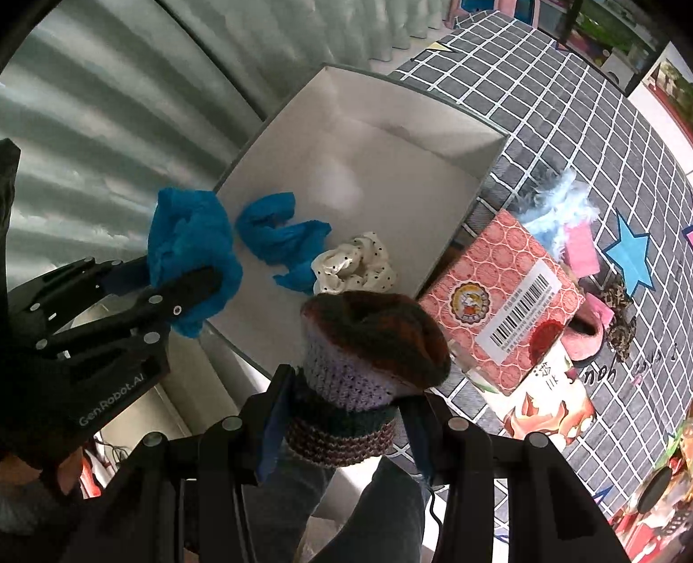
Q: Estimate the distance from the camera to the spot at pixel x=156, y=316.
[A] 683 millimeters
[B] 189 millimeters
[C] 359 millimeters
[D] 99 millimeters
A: D
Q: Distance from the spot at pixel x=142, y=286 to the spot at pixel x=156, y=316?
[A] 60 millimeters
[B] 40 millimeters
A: A
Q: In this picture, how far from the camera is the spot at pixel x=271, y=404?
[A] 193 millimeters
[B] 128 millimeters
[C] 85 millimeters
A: C
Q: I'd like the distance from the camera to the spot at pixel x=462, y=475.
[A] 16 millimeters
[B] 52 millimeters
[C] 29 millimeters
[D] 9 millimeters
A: B
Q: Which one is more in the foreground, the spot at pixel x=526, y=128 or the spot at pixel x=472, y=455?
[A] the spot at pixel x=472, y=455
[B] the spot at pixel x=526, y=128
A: A
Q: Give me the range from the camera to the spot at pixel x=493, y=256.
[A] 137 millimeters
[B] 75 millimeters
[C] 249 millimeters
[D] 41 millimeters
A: A
